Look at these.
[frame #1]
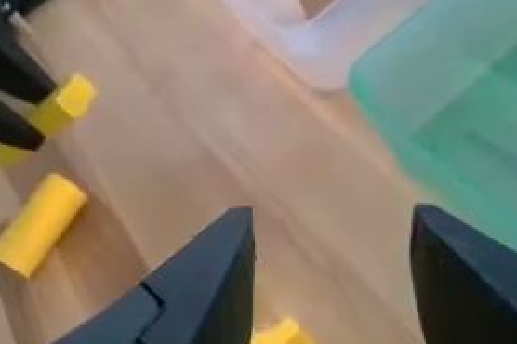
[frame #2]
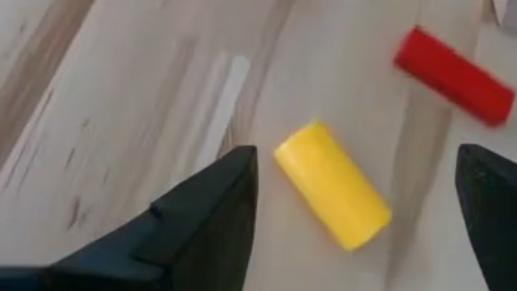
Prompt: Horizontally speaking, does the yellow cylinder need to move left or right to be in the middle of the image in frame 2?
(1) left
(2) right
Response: 1

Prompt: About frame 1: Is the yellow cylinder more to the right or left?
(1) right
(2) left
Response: 2

